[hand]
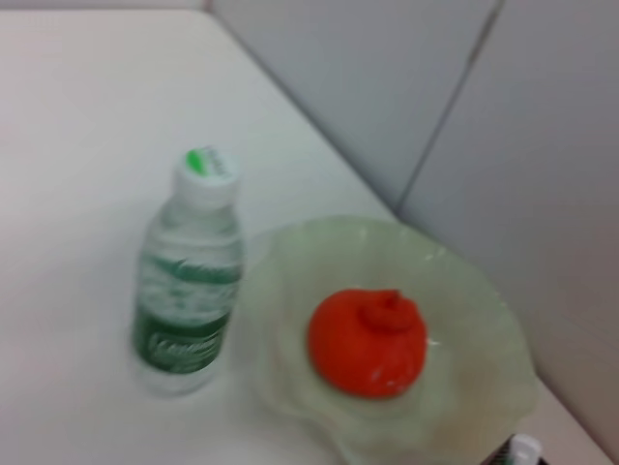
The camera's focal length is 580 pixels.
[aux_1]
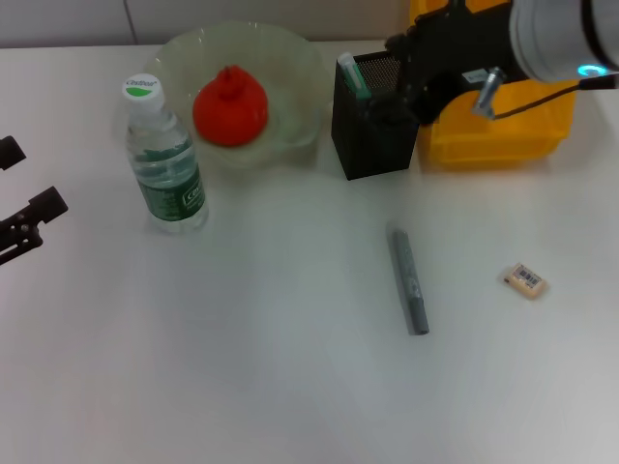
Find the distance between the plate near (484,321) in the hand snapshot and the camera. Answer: about 18.2 in
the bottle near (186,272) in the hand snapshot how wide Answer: about 2.2 in
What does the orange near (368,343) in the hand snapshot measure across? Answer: about 3.4 in
